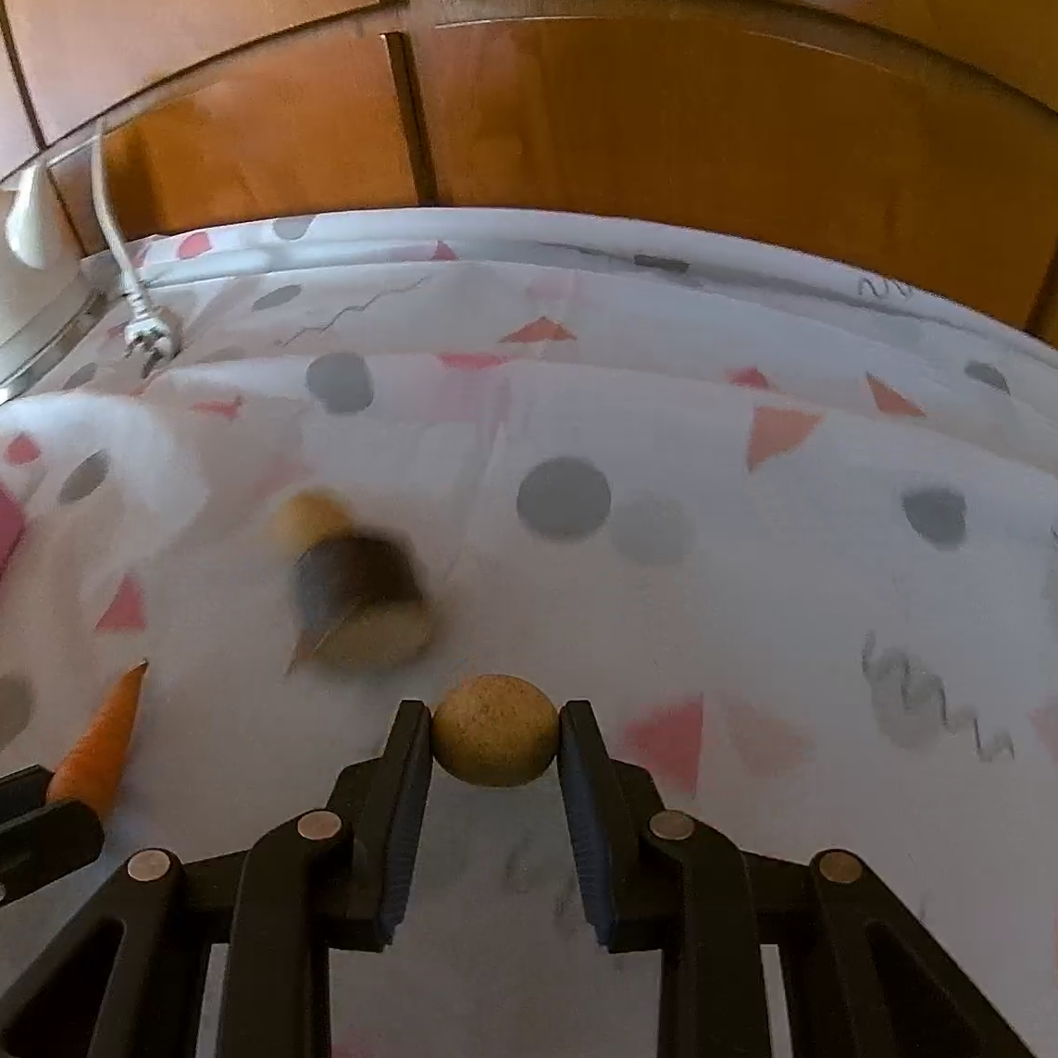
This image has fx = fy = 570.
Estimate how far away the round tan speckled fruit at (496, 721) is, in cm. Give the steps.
True size: about 2.3 cm
Endpoints: (496, 674), (496, 787)
Apparent size = 787 - 674 = 113 px
Depth = focal length * true size / apparent size = 570 * 2.3 / 113 = 11.6 cm
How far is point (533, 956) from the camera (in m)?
0.11
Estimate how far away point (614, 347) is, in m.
0.23
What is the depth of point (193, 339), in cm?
28.2
